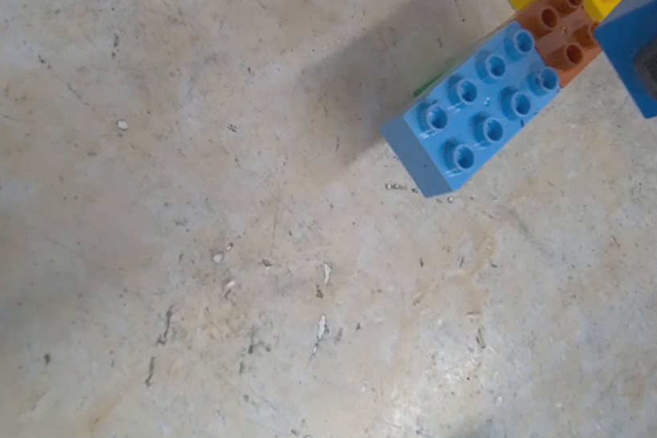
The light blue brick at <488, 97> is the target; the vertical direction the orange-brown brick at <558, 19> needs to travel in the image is down.
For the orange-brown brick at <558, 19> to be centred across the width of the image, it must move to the left.
